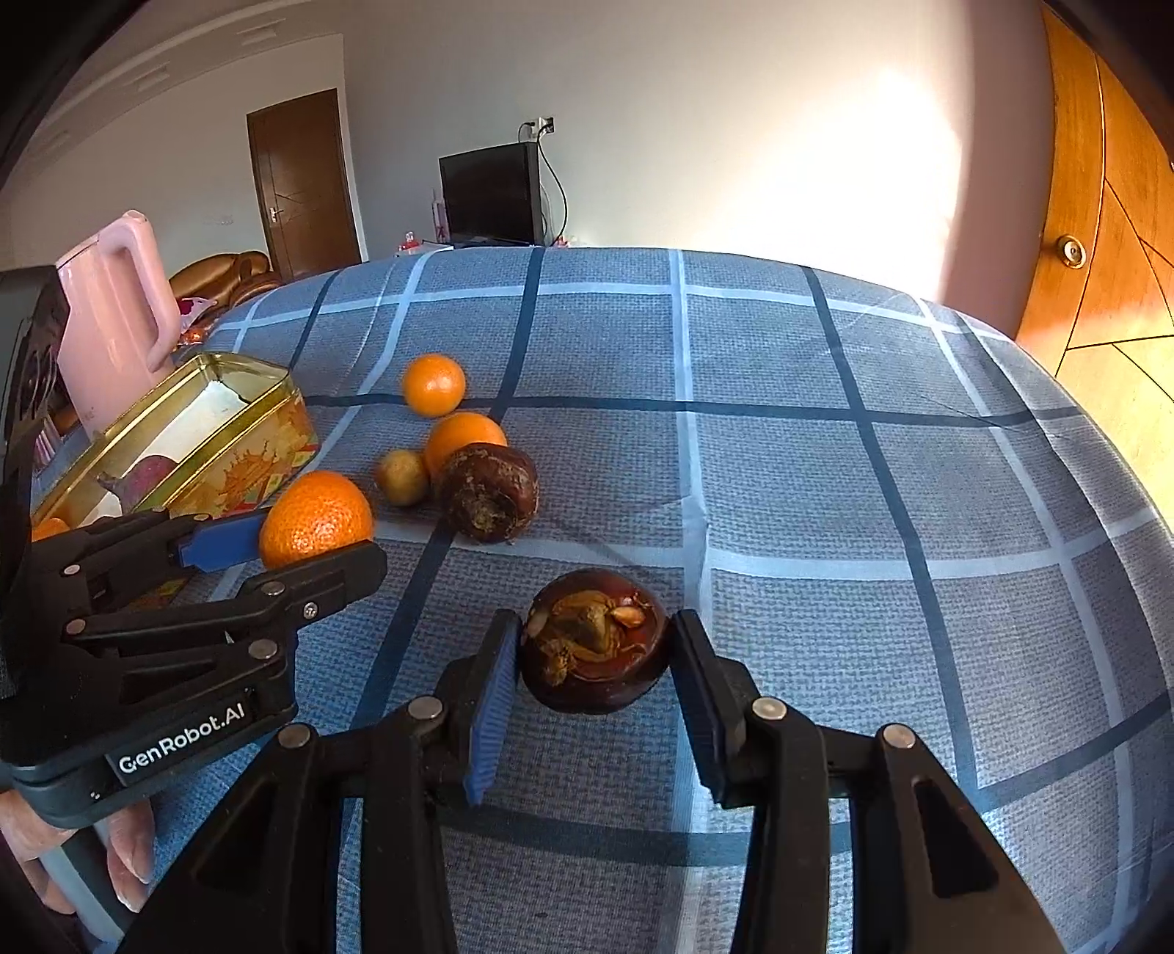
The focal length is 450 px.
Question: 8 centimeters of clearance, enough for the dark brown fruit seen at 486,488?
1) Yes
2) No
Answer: 1

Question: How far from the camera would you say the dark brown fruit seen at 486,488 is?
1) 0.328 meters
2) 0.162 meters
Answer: 2

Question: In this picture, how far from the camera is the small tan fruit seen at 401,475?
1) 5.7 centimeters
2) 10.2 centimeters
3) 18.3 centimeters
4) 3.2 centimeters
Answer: 3

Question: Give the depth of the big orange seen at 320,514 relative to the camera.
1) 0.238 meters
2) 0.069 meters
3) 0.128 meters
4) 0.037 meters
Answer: 3

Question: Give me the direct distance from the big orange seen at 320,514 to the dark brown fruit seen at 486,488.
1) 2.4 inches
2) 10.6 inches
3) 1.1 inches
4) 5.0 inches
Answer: 1

